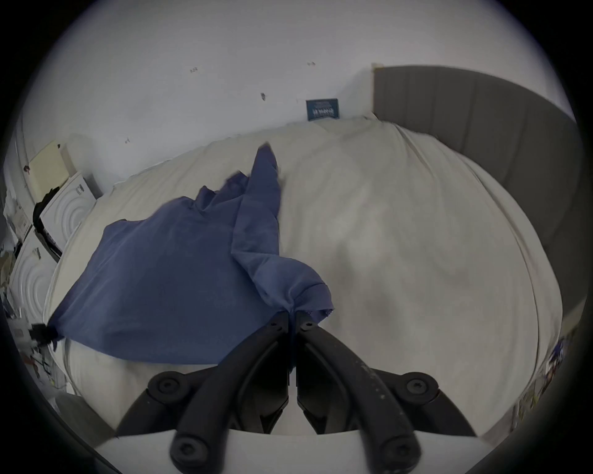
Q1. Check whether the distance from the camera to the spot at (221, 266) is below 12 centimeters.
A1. no

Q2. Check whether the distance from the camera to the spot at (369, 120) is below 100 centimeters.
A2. yes

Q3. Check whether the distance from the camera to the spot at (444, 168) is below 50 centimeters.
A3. yes

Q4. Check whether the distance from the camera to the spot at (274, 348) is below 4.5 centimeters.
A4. no

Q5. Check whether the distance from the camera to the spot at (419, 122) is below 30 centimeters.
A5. no

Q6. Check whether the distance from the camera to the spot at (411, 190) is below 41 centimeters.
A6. yes

